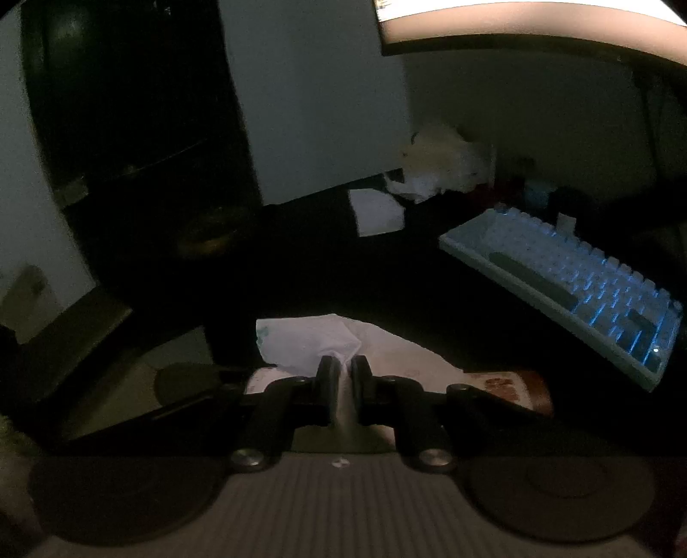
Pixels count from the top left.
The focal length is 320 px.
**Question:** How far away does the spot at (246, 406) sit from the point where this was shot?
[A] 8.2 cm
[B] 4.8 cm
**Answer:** [A] 8.2 cm

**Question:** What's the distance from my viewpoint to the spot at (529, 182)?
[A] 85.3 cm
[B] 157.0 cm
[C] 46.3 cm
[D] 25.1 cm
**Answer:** [C] 46.3 cm

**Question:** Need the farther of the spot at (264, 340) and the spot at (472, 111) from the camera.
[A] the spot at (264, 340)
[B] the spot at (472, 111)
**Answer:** [B] the spot at (472, 111)

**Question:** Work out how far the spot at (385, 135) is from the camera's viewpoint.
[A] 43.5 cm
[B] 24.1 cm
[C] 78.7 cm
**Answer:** [C] 78.7 cm

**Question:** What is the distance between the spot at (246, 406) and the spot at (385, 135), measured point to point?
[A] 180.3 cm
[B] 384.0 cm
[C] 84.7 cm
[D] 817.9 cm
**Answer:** [C] 84.7 cm

